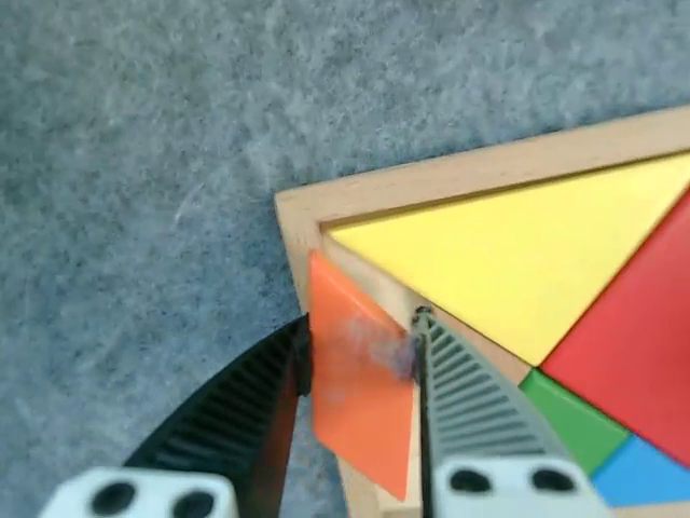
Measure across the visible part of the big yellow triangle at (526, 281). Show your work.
Physical size ≈ 4.8 cm
Edge pixels: (508, 190), (543, 359)
Size in pixels = √((543 − 508)² + (359 − 190)²) = 173 px
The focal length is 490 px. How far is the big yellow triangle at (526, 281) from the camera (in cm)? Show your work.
Depth = focal length × physical size ÷ size in pixels = 490 × 4.8 ÷ 173 = 13.6 cm
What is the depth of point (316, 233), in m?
0.13
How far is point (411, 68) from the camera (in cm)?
12.6
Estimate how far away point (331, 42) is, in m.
0.12
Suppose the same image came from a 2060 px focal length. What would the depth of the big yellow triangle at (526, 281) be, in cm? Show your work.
Depth = focal length × physical size ÷ size in pixels = 2060 × 4.8 ÷ 173 = 57.2 cm
